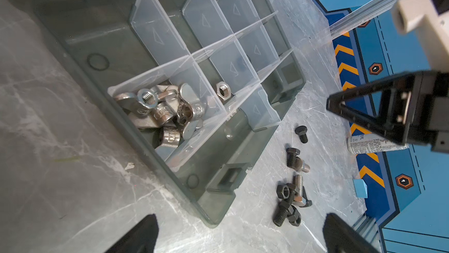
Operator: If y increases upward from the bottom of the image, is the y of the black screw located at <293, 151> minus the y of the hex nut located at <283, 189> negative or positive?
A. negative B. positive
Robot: B
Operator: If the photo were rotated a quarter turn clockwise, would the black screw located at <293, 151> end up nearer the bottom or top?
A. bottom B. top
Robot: A
